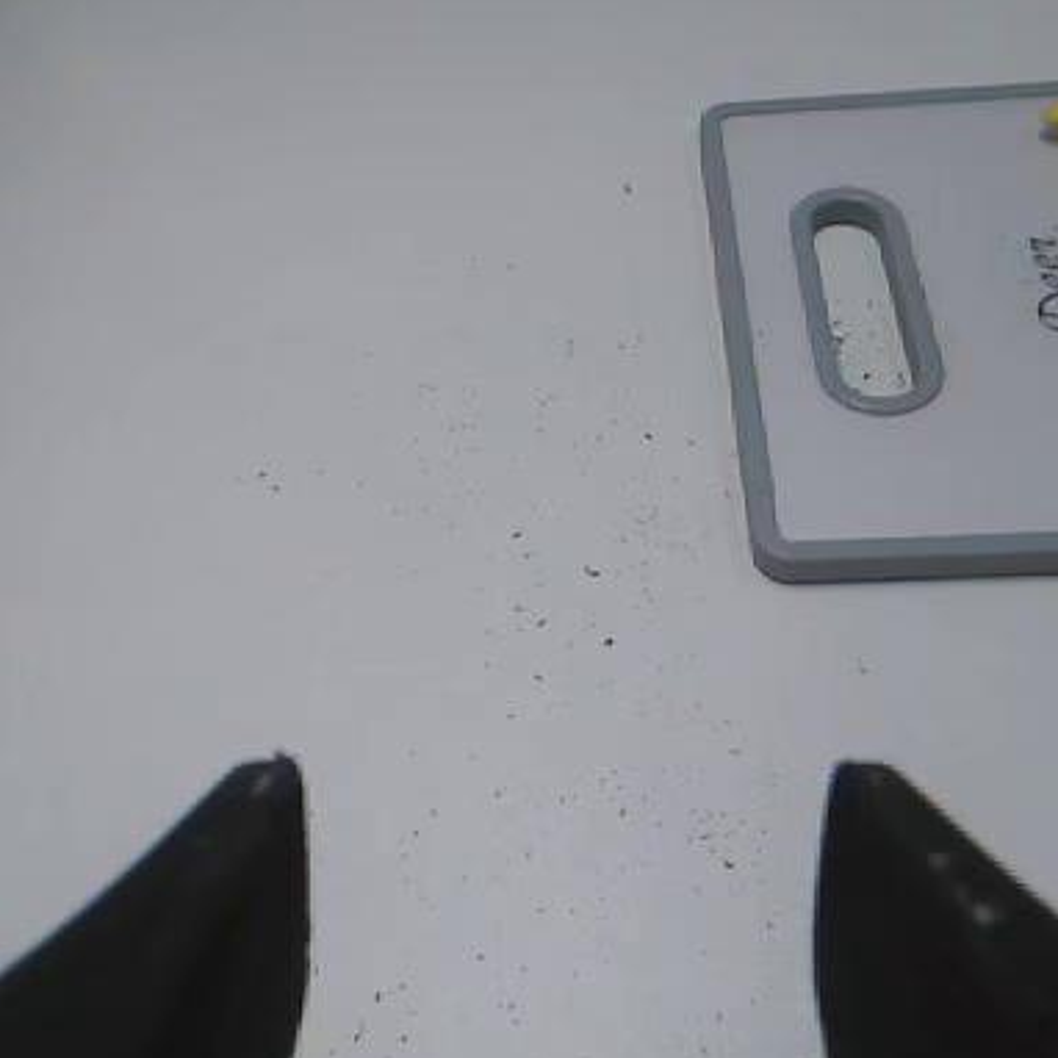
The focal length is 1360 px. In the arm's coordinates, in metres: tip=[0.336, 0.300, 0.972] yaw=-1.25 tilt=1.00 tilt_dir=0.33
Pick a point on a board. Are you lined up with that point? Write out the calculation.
Board: at (973, 472)
Spot straight below the gripper: below the picture
Offset right in the picture ≈ 0.125 m
Offset up in the picture ≈ 0.210 m
Picture right, in the arm's axes = (cos(yaw), sin(yaw)) = (cos(-1.25), sin(-1.25)) = (0.315, -0.949)
Picture up, in the arm's axes = (-sin(yaw), cos(yaw)) = (0.949, 0.315)
Move = offset right × picture right + offset up × picture up = 0.125 × (0.315, -0.949) + 0.210 × (0.949, 0.315) = (0.239, -0.052) m
Goal = tip + move = (0.336, 0.300) + (0.239, -0.052) = (0.575, 0.248) m
Distance to move = √(0.239² + (-0.052)²) = 0.245 m
Lined up (within 0.02 m)? 0.245 ≥ 0.02, so no
